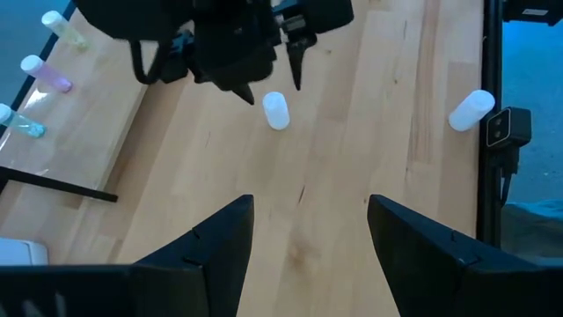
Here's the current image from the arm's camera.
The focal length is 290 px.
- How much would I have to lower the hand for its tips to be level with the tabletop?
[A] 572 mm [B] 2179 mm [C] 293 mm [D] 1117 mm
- [C]
